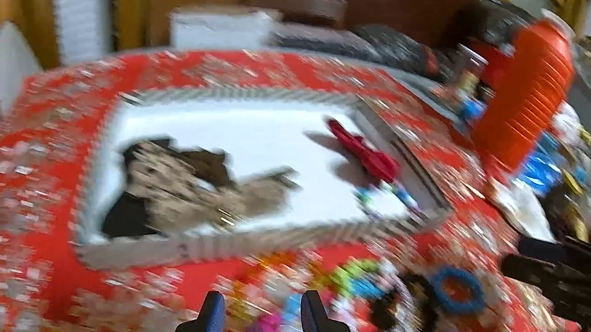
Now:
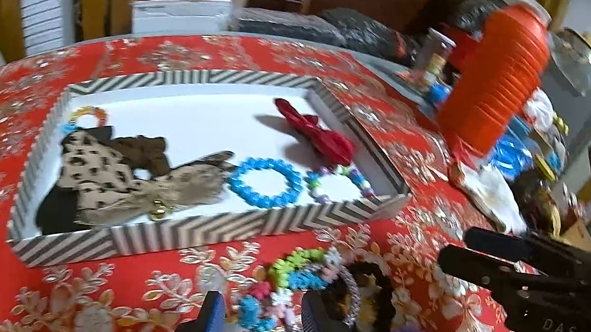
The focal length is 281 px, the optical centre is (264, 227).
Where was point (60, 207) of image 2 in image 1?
[129, 214]
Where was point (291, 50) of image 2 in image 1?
[331, 68]
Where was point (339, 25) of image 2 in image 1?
[373, 41]
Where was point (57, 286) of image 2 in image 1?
[122, 290]
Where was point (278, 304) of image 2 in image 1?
[341, 311]
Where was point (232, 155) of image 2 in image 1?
[291, 170]
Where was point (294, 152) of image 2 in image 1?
[343, 169]
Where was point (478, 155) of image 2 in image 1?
[509, 171]
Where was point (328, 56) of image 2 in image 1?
[366, 74]
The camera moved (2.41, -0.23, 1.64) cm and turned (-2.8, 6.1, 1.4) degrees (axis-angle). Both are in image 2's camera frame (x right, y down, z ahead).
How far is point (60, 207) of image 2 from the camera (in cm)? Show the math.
In image 1: (129, 214)
Lens distortion: too large to triangulate
Depth: about 16.0 cm
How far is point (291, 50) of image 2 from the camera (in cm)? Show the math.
In image 1: (331, 68)
Lens distortion: too large to triangulate
Depth: about 52.5 cm
